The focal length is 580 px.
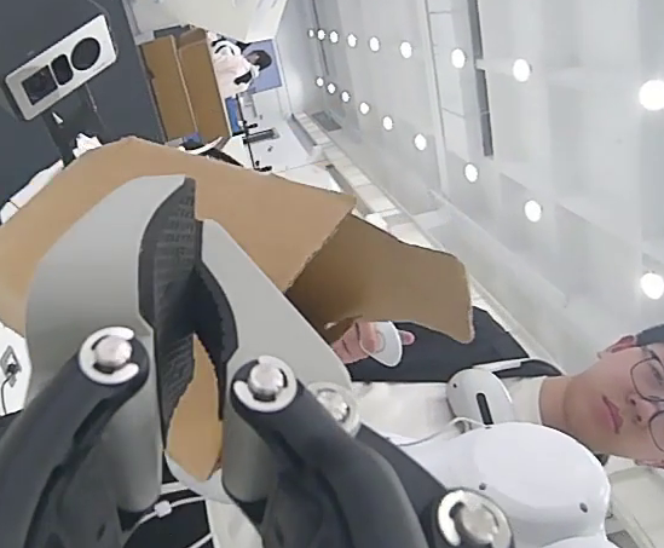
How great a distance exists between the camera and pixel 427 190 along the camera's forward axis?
307.36 inches

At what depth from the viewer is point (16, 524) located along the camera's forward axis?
6.4 centimetres

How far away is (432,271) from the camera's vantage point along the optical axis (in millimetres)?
180

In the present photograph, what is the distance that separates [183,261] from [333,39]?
27.148 ft

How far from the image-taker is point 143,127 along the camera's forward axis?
109.0 centimetres

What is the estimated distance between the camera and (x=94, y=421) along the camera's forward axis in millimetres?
78

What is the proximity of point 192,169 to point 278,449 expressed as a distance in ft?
0.442

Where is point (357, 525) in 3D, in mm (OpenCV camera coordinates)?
(3, 30, 74)

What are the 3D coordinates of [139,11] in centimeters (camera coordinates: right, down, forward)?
(-38.2, -54.0, 110.0)

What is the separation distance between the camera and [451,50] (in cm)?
703.0

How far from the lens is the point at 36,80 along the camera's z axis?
24.8 centimetres

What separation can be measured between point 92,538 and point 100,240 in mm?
49

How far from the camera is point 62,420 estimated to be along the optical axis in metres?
0.076

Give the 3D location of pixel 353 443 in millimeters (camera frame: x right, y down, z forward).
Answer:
(3, 24, 86)

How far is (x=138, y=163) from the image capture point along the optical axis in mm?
214

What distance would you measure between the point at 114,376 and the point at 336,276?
132 millimetres
